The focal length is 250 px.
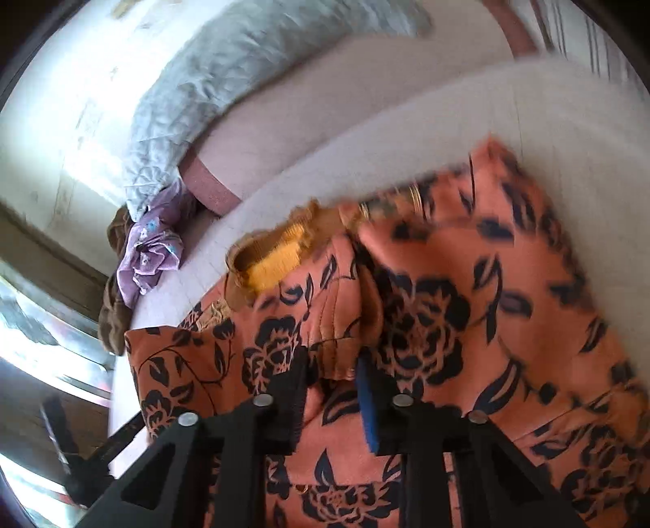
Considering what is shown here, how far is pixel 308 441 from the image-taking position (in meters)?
0.122

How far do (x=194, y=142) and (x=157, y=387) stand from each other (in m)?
0.402

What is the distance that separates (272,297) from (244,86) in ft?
1.058

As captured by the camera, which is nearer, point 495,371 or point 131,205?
point 495,371

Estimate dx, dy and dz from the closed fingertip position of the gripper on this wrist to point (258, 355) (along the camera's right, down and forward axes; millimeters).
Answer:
(-52, 14, 40)

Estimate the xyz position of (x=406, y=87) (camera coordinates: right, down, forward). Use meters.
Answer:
(0.117, -0.307, 0.284)

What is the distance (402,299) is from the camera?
0.123 meters

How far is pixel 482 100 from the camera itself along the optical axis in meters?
0.175

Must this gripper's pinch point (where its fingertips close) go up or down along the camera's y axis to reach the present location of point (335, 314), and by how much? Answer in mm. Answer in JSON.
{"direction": "up", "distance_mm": 23}

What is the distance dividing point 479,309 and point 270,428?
0.105m

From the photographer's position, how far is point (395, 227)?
0.466ft

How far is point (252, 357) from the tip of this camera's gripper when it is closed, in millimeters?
73

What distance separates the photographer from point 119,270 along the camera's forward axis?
0.413 metres

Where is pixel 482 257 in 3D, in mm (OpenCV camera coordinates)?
(80, -15, 114)

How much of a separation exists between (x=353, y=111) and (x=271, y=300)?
1.069 ft

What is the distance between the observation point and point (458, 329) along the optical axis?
108mm

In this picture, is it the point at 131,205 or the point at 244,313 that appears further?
the point at 131,205

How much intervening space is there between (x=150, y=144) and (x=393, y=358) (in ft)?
1.524

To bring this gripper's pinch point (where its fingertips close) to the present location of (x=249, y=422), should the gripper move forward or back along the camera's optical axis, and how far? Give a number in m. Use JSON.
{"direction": "back", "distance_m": 0.063}

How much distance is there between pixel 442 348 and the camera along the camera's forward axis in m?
0.108

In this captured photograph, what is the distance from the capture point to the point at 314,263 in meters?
0.165

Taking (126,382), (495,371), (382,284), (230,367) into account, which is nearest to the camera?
(495,371)

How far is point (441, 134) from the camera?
0.185 meters

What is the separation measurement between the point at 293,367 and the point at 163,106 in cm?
42.6

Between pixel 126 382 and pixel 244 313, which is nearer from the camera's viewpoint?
pixel 244 313

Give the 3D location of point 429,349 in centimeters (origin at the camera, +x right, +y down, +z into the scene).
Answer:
(4.7, 3.1, 11.1)

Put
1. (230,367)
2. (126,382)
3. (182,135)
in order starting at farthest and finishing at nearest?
(126,382), (182,135), (230,367)
